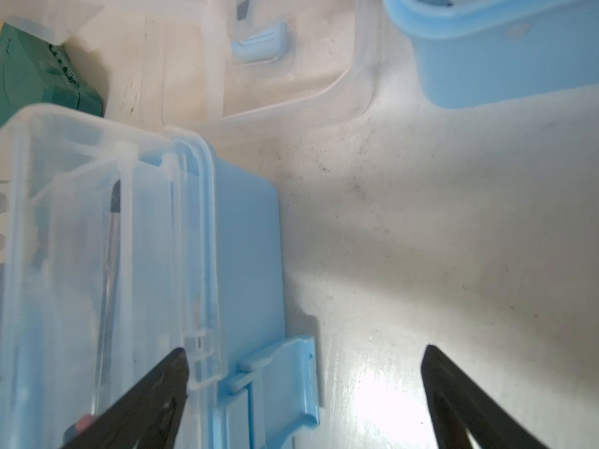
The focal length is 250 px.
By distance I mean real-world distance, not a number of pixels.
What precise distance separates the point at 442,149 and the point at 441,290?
70 mm

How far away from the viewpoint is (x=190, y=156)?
0.388 ft

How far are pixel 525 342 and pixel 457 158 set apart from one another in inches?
3.40

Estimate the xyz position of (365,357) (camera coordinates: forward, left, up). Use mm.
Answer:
(148, -38, -72)

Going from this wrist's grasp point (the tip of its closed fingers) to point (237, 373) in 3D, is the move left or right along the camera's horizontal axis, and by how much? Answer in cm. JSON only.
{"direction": "left", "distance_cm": 2.9}

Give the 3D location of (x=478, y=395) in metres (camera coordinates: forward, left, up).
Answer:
(0.073, -0.051, -0.045)

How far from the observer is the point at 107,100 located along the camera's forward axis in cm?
30.6

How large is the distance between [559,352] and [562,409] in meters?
0.022

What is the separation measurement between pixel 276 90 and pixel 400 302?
0.158 meters

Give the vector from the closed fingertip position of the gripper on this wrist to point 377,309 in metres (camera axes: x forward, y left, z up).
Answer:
(0.051, -0.046, 0.004)

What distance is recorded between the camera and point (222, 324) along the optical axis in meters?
0.115

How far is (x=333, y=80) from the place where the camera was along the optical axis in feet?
0.545

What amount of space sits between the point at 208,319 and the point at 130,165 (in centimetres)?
7.0

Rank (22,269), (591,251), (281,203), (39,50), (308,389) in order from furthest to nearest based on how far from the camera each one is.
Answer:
(39,50) > (281,203) > (308,389) > (591,251) > (22,269)

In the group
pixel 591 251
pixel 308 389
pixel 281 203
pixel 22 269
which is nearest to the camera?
pixel 22 269

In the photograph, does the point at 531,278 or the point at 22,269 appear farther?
the point at 531,278

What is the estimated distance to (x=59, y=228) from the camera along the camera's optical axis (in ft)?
0.301

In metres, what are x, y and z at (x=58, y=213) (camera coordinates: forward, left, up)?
(0.092, 0.090, 0.004)

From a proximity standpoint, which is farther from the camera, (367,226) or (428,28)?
(367,226)

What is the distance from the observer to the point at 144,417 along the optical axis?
7.1 centimetres

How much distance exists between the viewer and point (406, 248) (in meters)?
0.141

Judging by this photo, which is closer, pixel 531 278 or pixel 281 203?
pixel 531 278

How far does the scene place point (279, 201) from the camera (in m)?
0.180

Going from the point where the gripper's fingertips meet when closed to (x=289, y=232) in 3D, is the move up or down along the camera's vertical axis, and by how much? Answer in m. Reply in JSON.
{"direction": "up", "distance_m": 0.045}

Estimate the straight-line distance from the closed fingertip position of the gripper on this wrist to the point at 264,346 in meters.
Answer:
0.052

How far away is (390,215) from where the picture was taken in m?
0.146

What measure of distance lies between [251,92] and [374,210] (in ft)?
0.427
